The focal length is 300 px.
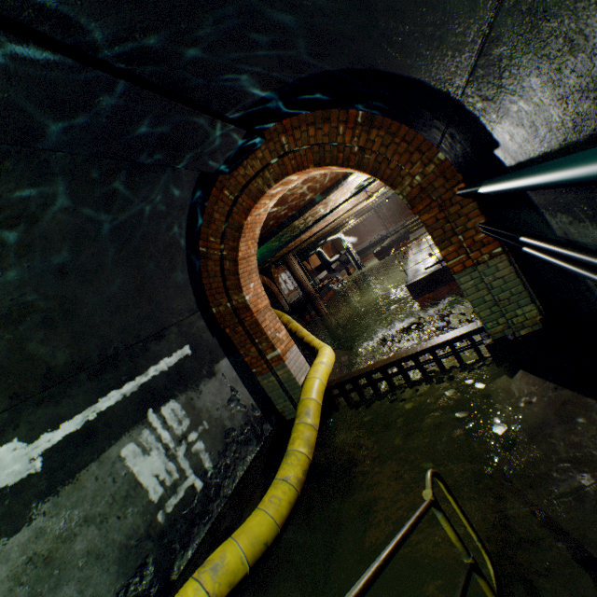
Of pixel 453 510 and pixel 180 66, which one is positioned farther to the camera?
pixel 453 510

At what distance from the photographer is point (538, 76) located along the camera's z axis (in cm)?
108

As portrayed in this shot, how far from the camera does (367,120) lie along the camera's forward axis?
3.82 meters

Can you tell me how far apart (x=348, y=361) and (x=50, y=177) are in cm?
682

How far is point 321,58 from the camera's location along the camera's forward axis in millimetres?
2428

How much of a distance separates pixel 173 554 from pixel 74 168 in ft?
13.9

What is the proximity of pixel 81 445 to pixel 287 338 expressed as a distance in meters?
3.65

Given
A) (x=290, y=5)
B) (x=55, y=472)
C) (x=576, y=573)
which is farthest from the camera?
(x=55, y=472)

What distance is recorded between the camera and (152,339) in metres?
4.32

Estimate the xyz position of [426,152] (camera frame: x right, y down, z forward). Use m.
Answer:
(1.59, -1.81, 3.70)

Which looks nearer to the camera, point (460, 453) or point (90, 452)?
point (90, 452)

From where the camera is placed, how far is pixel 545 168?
4.06 feet

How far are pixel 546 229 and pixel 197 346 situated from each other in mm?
4666

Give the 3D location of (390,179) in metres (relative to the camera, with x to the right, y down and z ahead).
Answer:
(1.25, -1.62, 4.07)

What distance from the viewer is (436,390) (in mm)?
4957

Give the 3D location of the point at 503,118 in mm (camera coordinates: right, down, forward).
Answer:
(1076, -944, 1569)

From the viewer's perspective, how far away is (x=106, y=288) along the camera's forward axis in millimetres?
3740

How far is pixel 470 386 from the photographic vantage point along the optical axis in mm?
4328

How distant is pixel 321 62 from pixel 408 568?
4.58m

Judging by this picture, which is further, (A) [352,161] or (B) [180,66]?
(A) [352,161]

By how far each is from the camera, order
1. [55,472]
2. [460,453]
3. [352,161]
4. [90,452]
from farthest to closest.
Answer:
[352,161], [460,453], [90,452], [55,472]

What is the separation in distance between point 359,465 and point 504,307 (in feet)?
9.81

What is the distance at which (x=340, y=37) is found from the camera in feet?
6.56
